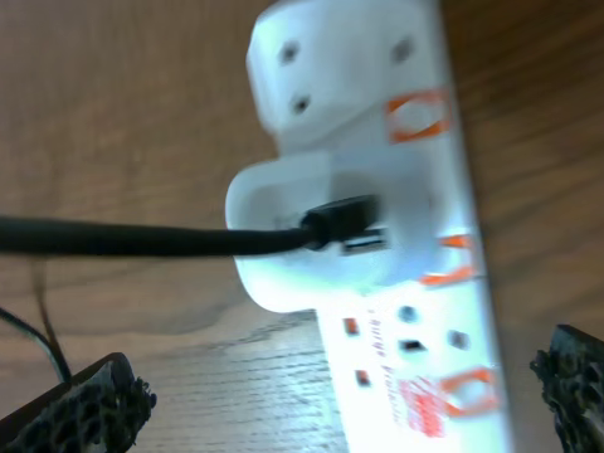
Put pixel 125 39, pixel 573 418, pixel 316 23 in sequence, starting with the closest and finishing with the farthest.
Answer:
pixel 573 418 < pixel 316 23 < pixel 125 39

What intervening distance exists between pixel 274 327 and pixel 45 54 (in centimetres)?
17.5

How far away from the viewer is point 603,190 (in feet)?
0.502

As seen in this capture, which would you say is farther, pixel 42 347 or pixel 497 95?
pixel 42 347

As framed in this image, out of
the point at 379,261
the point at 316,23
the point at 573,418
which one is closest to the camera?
the point at 573,418

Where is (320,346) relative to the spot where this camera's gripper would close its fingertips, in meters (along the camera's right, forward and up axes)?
(0.004, 0.101, -0.023)

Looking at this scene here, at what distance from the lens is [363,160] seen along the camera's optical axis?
122 mm

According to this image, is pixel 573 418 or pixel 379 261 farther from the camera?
pixel 379 261

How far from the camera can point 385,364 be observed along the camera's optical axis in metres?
0.162

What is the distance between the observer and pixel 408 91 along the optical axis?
143 millimetres

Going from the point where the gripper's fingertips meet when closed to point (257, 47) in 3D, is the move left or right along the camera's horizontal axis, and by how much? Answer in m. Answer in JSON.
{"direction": "left", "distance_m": 0.021}

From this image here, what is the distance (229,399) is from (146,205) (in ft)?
0.353

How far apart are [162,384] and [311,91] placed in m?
0.172

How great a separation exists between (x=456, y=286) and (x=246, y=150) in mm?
108

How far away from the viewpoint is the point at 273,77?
14.9 cm

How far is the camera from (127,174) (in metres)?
0.206

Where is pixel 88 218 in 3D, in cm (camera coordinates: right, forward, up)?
(-11.0, 21.7, 0.4)

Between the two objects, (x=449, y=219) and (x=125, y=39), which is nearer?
(x=449, y=219)

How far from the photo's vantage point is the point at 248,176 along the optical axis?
0.430ft

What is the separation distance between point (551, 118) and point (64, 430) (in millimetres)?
179

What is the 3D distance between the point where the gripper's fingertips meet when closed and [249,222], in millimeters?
55

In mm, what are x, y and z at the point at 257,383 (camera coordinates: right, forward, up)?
(-22, 207, -79)

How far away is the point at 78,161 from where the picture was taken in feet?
0.696

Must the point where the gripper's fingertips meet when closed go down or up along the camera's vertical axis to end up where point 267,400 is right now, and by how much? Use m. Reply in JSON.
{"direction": "down", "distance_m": 0.054}

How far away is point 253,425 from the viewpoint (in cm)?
21.2

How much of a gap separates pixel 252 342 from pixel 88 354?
9.8 centimetres

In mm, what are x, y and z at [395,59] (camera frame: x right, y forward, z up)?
(33, 141, 59)
